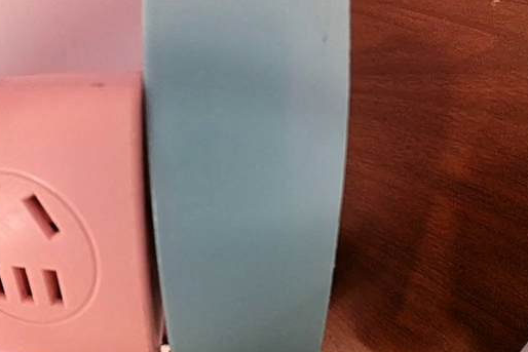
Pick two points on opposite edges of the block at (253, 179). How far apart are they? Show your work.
Real size ≈ 3.1 cm
Edge pixels: (149, 179), (343, 179)
Size in pixels = 343 - 149 = 194 px
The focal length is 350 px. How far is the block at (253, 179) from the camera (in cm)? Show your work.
Distance from the camera = focal length × real size / size in pixels = 350 × 3.1 / 194 = 5.6 cm
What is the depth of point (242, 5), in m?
0.047
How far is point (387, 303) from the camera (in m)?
0.122
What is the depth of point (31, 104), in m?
0.046
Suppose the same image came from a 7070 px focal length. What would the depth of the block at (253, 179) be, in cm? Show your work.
Distance from the camera = focal length × real size / size in pixels = 7070 × 3.1 / 194 = 113.0 cm
